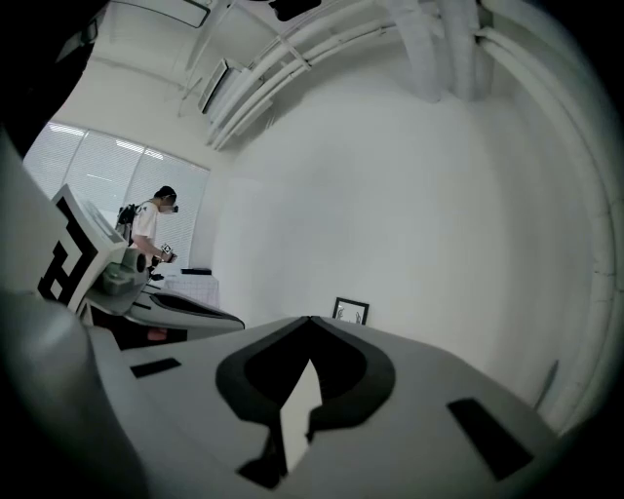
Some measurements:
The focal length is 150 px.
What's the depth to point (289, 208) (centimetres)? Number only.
94.3
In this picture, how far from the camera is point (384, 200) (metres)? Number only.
0.572
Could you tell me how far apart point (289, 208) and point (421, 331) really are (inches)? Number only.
37.1
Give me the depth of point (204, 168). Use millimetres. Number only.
1833
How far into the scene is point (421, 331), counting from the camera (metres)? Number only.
0.406
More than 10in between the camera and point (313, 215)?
Yes
